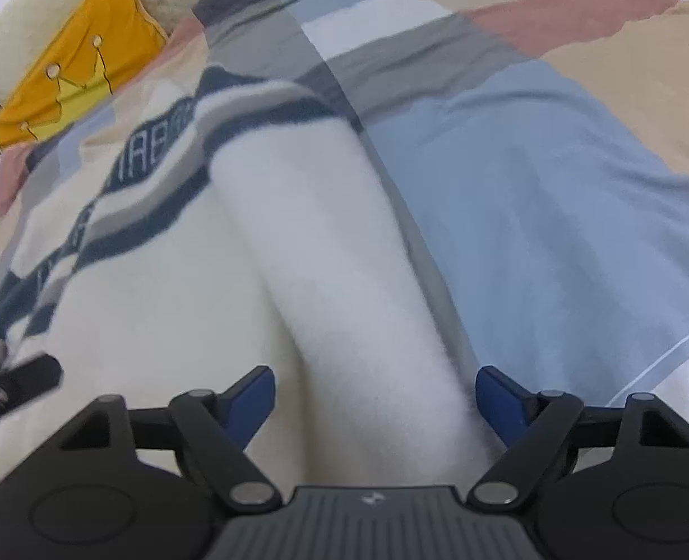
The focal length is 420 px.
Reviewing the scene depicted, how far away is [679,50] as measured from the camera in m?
0.214

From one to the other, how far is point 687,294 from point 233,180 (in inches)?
9.29

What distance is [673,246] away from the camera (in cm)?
15.3

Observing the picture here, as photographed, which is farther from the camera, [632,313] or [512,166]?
[512,166]

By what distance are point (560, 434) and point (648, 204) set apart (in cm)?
16.9

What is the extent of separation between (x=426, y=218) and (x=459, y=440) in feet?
0.457

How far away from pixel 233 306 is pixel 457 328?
107mm

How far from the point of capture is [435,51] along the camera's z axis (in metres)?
0.348

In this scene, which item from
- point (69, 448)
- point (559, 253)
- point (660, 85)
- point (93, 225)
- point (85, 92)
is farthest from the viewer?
point (85, 92)

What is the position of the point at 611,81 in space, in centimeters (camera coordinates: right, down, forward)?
(19.0, -14.5, 22.9)

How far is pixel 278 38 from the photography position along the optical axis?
0.539 m

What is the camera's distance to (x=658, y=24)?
0.777 feet

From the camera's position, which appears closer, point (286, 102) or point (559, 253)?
point (559, 253)

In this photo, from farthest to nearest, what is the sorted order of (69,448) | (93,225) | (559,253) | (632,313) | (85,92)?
(85,92) > (93,225) > (559,253) > (632,313) > (69,448)

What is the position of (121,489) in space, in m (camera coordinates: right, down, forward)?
(-0.037, 0.034, 0.054)

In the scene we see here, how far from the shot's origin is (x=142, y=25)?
0.832m

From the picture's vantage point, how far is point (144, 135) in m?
0.379

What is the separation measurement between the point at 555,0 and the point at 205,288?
45.5 centimetres

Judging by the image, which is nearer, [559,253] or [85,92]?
[559,253]

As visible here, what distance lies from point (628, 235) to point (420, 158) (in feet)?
0.464

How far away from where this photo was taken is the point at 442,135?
0.265 meters

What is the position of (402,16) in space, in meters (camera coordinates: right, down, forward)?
(0.065, -0.325, 0.435)

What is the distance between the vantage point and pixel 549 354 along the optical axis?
0.512 ft
